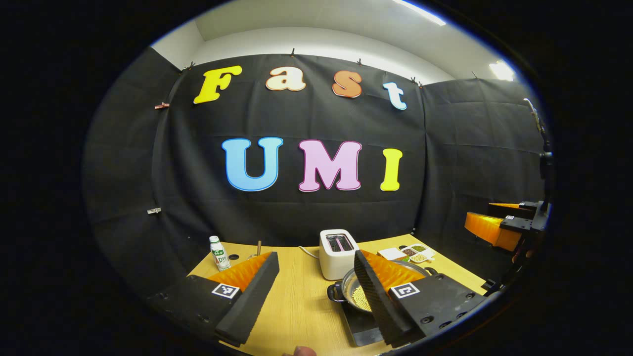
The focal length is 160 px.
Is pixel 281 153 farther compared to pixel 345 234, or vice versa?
pixel 281 153

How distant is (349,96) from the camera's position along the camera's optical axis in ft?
2.69

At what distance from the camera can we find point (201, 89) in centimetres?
66.0

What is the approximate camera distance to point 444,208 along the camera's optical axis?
0.75m

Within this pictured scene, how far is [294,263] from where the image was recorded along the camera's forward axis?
0.62m

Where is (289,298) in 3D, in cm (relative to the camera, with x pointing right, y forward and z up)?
(-8.6, 39.4, -45.1)

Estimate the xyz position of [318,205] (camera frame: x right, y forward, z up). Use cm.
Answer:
(2.1, 84.9, -14.8)

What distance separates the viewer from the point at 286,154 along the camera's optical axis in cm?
79.9

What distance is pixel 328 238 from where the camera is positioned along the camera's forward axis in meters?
0.60

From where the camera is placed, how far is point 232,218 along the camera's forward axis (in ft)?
2.56

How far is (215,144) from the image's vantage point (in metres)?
0.73

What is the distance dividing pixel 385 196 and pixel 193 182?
1.15 m

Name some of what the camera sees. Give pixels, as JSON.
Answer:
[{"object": "pot", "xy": [358, 294]}]

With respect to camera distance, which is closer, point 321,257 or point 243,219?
point 321,257

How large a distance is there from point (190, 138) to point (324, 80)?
2.957 ft

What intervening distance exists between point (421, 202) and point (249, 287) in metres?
1.19

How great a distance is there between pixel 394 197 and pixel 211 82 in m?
1.47

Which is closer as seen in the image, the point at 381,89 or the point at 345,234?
the point at 345,234
